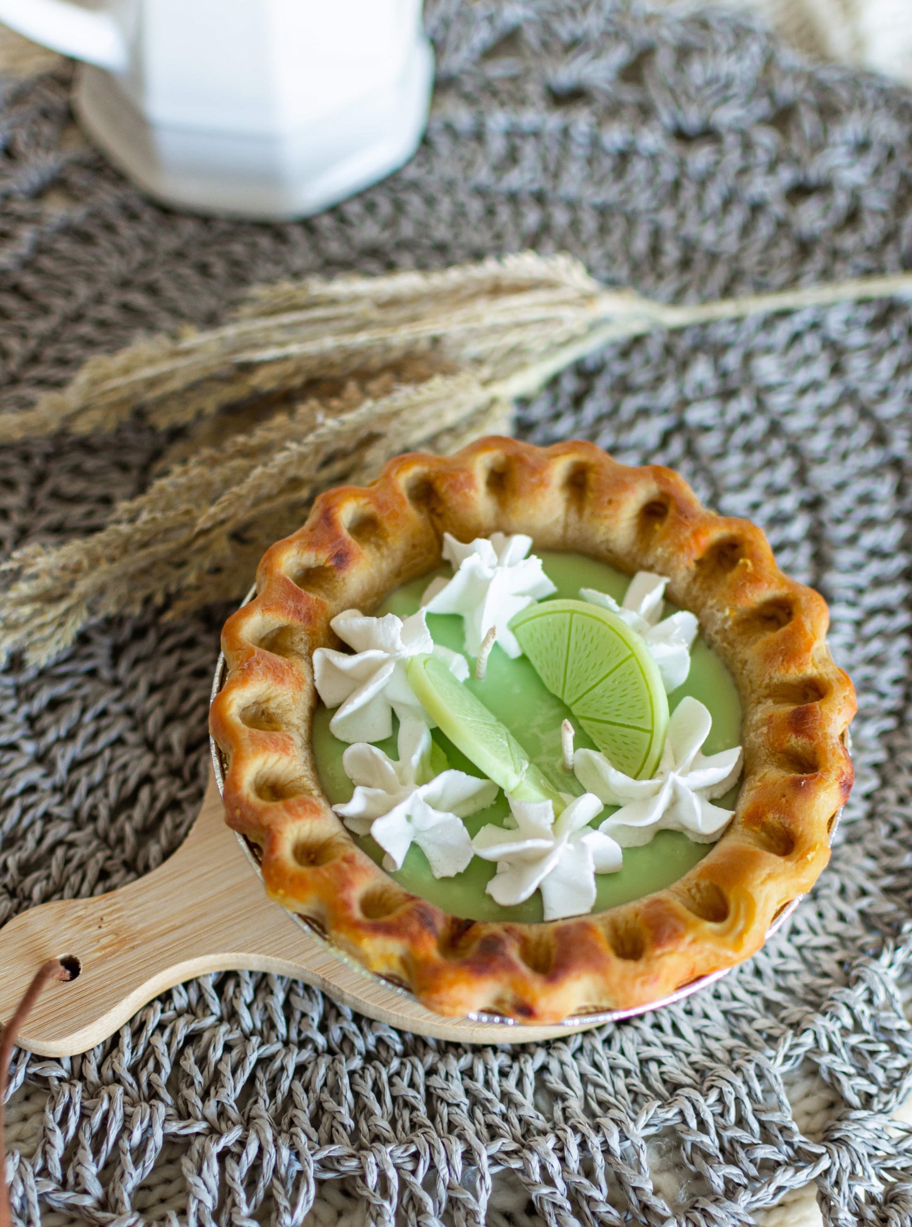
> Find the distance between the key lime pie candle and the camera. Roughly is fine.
355mm
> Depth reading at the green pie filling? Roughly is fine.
352mm
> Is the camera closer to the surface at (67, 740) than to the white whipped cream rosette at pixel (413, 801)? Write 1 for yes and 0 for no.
0
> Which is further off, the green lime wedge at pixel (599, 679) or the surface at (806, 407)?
the surface at (806, 407)
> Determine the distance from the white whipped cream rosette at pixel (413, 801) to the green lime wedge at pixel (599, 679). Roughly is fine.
50mm
